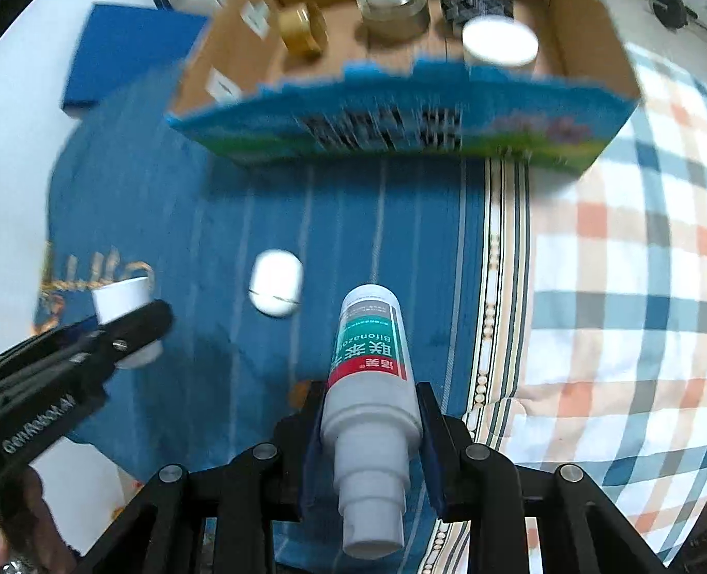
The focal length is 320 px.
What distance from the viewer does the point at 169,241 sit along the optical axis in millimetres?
337

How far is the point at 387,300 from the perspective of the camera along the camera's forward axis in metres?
0.15

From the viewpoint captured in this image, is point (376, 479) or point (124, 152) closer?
point (376, 479)

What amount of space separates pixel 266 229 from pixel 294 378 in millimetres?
141

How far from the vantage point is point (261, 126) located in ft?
0.71

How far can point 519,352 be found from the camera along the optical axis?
22.0 cm

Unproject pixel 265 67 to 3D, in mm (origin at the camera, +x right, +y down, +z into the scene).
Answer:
(-97, -240, 276)

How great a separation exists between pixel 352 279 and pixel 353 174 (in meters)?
0.09

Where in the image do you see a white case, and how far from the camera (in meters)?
(274,282), 0.272 meters

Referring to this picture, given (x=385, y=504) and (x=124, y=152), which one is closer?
(x=385, y=504)

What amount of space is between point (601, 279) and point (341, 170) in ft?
0.79

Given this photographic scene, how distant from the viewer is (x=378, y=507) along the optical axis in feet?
0.21

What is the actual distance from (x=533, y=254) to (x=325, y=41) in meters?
0.31

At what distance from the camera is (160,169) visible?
1.157 ft

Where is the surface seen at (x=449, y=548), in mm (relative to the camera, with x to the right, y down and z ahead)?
(91, 254, 220)

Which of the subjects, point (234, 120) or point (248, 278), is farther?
point (248, 278)

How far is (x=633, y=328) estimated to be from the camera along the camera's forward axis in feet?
0.61

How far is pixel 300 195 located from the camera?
11.13 inches

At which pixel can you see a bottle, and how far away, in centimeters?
(369, 366), 10.5 centimeters
